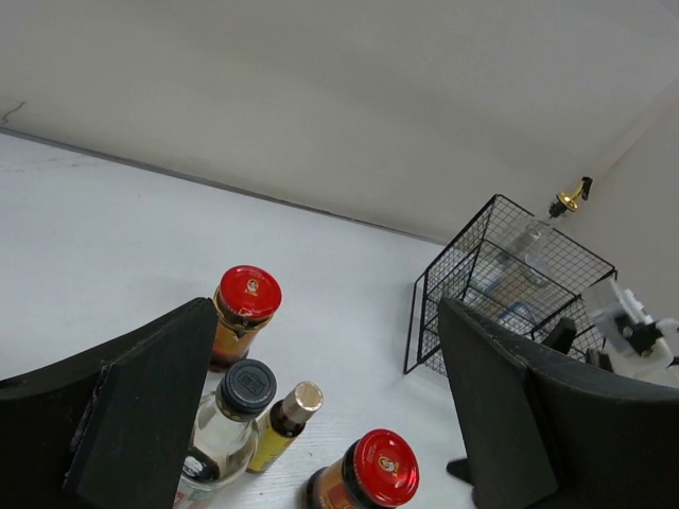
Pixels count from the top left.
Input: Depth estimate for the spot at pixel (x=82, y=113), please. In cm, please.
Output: I'd say 60.3 cm.
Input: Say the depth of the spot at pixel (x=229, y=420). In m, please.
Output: I'd say 0.247 m.
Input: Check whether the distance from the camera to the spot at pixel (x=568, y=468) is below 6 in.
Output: Yep
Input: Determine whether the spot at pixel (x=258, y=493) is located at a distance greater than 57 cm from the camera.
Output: Nope
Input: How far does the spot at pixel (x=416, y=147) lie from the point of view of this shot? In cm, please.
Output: 77.3 cm or so.
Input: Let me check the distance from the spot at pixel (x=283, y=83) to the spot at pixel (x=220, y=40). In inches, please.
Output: Roughly 4.2 in.
